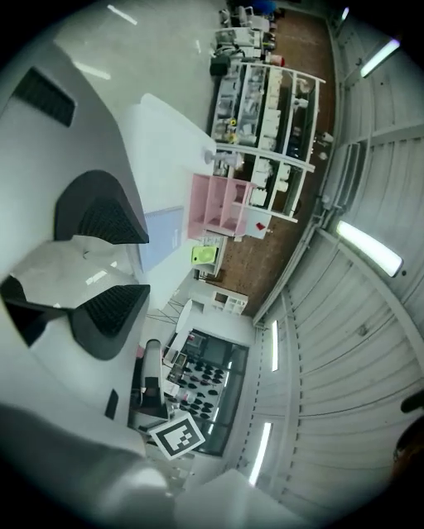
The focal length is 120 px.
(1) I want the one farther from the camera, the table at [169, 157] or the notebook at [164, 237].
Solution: the notebook
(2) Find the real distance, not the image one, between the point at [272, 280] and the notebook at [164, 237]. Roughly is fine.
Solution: approximately 3.7 m
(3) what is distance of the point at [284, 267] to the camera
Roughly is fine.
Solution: approximately 3.2 m
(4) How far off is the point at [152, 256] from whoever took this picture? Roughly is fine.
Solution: approximately 0.4 m
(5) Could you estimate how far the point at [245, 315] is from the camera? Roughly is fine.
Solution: approximately 4.6 m
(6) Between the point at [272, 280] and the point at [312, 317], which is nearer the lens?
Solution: the point at [312, 317]
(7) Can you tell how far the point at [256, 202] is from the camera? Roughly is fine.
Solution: approximately 2.1 m
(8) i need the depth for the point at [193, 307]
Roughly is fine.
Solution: approximately 4.5 m
